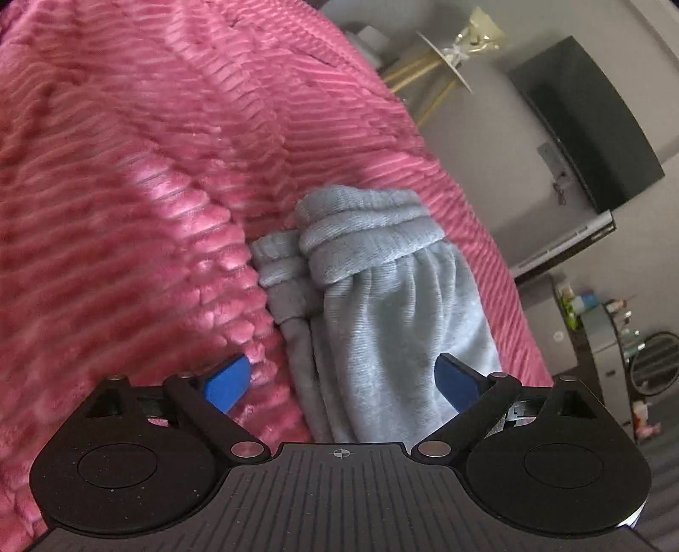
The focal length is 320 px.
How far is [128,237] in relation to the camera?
0.116 meters

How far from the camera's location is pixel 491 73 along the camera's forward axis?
4.548ft

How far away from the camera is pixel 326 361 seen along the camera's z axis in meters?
0.145

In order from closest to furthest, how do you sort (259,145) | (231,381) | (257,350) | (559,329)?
1. (231,381)
2. (257,350)
3. (259,145)
4. (559,329)

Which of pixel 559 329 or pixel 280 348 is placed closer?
pixel 280 348

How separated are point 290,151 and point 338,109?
13.5 centimetres

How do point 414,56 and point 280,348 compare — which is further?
point 414,56

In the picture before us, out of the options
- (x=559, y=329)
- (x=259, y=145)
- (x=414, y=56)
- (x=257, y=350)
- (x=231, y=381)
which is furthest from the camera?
(x=414, y=56)

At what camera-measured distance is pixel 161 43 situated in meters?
0.168

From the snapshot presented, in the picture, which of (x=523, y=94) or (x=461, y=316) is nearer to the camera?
(x=461, y=316)

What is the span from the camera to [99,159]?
0.372 feet

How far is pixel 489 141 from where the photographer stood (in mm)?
1531

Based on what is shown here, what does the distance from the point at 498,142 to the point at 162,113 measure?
1810 millimetres

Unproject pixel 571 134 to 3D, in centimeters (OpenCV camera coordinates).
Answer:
(120.8, -77.5, 121.6)

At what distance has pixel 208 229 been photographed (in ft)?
0.490

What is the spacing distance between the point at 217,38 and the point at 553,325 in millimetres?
1532

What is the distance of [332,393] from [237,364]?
0.046m

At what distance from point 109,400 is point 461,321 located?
8.49 inches

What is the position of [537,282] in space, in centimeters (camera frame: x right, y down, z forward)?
(97.8, 0.7, 137.6)

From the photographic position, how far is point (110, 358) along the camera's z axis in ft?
0.304

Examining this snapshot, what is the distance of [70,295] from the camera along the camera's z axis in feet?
0.288

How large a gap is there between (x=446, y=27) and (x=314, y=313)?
2120 mm

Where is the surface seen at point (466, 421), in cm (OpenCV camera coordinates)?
(3.1, 3.5, 7.1)
